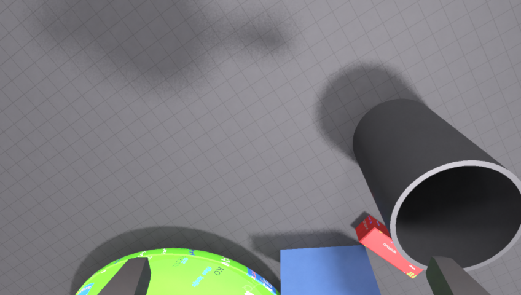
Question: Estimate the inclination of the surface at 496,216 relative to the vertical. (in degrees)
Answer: Approx. 0°

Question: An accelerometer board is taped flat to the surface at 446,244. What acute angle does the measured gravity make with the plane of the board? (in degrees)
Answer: Approx. 0°

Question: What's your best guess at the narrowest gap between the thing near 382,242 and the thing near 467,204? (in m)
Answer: Approx. 0.034 m

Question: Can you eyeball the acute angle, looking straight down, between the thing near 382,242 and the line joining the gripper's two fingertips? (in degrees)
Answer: Approx. 36°

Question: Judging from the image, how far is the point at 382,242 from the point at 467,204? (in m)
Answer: Approx. 0.083 m

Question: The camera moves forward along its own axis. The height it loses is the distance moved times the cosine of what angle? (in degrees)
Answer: Approx. 23°

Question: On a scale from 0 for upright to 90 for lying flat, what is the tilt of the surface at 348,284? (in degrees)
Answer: Approx. 0°

